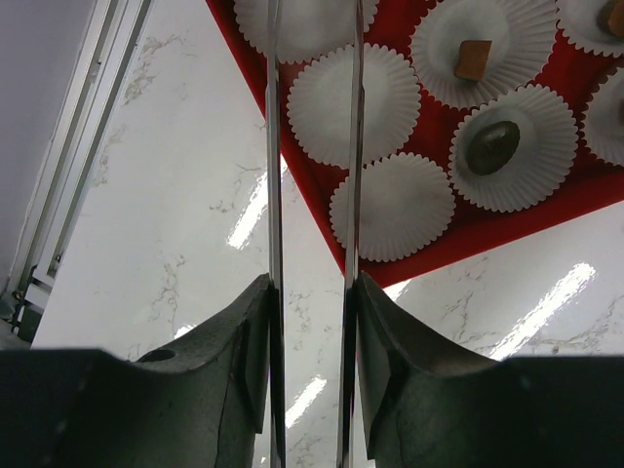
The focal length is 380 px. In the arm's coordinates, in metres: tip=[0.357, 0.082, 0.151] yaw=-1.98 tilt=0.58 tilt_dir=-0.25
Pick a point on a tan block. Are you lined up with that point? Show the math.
Tan block: pixel (473, 58)
Spot straight below the gripper: (332, 216)
Error right in the picture ≈ 0.078 m
Error up in the picture ≈ 0.091 m
Picture right, in the arm's axes = (cos(yaw), sin(yaw)) = (cos(-1.98), sin(-1.98)) = (-0.398, -0.917)
Picture up, in the arm's axes = (-sin(yaw), cos(yaw)) = (0.917, -0.398)
Move = error right · picture right + error up · picture up = 0.078 · (-0.398, -0.917) + 0.091 · (0.917, -0.398) = (0.052, -0.108) m
Goal = tip + move = (0.357, 0.082) + (0.052, -0.108) = (0.409, -0.026) m
Length of the move = √(0.052² + (-0.108)²) = 0.120 m
Lined up (within 0.02 m)? 0.120 ≥ 0.02, so no
